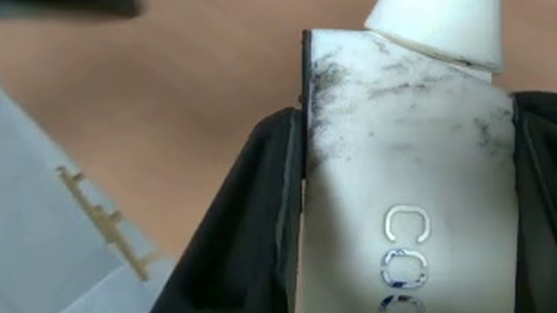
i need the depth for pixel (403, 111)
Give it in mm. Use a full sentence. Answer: Looking through the camera, pixel (403, 111) is about 121 mm away.
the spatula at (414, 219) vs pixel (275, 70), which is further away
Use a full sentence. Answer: Ranking the spatula at (414, 219) and pixel (275, 70) by depth, the farther comes out as pixel (275, 70).
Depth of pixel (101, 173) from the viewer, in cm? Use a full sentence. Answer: The depth of pixel (101, 173) is 62.1 cm.
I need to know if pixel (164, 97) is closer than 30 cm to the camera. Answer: no
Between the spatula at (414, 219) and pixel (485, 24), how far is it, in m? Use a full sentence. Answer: The segment joining pixel (485, 24) and the spatula at (414, 219) has a length of 0.043 m.
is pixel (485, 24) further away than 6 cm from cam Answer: yes
